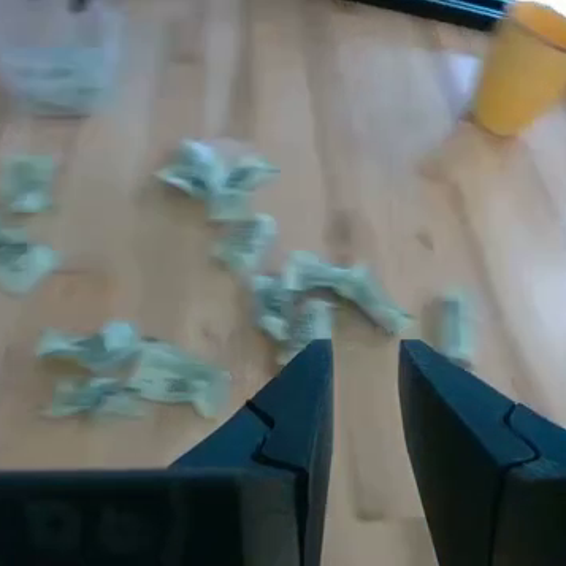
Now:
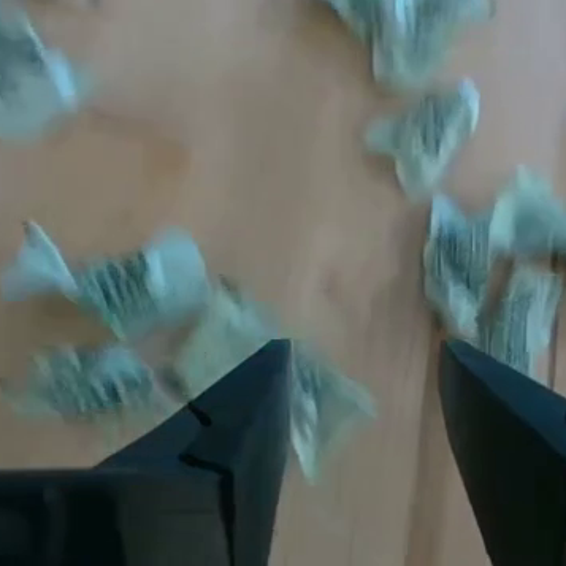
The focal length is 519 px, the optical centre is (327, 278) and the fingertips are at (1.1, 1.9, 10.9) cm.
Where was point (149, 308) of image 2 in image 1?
[108, 356]
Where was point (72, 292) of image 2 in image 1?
[71, 353]
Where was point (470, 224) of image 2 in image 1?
[276, 285]
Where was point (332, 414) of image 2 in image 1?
[215, 386]
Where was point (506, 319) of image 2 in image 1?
[302, 327]
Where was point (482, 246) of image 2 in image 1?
[285, 294]
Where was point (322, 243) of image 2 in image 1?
[196, 310]
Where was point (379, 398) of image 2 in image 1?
[238, 376]
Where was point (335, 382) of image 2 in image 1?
[216, 373]
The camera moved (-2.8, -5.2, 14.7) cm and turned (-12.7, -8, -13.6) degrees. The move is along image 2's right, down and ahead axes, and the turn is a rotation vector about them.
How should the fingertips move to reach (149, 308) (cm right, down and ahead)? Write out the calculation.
Same point in image 1: (108, 356)
Lens distortion: small
With the camera's turn undone = (108, 356) rotated by (12.7, 8, 13.6) degrees = (190, 197)
Shift in y = 197 − 308 = -111 px
Pixels from centre = 197 − 278 = -81 px
Depth = (focal length × move down − pixels from centre × move ahead) ÷ shift = (519 × (-5.2) − (-81) × 14.7) ÷ (-111) = (-2698.8 − (-1190.7)) ÷ (-111) = -1508.1 ÷ (-111) = 13.6 cm
Right of the camera = (x − centre x) × depth ÷ focal length = (149 − 327) × 13.6 ÷ 519 = -4.7 cm
Down from the camera = (y − centre y) × depth ÷ focal length = (308 − 278) × 13.6 ÷ 519 = 0.8 cm
From the fingertips = (right, down, depth) − fingertips = (-4.7, 0.8, 13.6) − (1.1, 1.9, 10.9) = (-5.8, -1.1, 2.7) cm
Would closing now pinch that exact spot? no
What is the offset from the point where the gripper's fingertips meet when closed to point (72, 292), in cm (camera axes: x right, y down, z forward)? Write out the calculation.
Same point in image 1: (71, 353)
Lens distortion: small
With the camera's turn undone = (71, 353) rotated by (12.7, 8, 13.6) degrees = (158, 186)
Shift in y = 186 − 292 = -106 px
Pixels from centre = 186 − 278 = -92 px
Depth = (focal length × move down − pixels from centre × move ahead) ÷ shift = (519 × (-5.2) − (-92) × 14.7) ÷ (-106) = (-2698.8 − (-1352.4)) ÷ (-106) = -1346.4 ÷ (-106) = 12.7 cm
Right of the camera = (x − centre x) × depth ÷ focal length = (72 − 327) × 12.7 ÷ 519 = -6.2 cm
Down from the camera = (y − centre y) × depth ÷ focal length = (292 − 278) × 12.7 ÷ 519 = 0.3 cm
From the fingertips = (right, down, depth) − fingertips = (-6.2, 0.3, 12.7) − (1.1, 1.9, 10.9) = (-7.3, -1.6, 1.8) cm
Would closing now pinch that exact spot? no
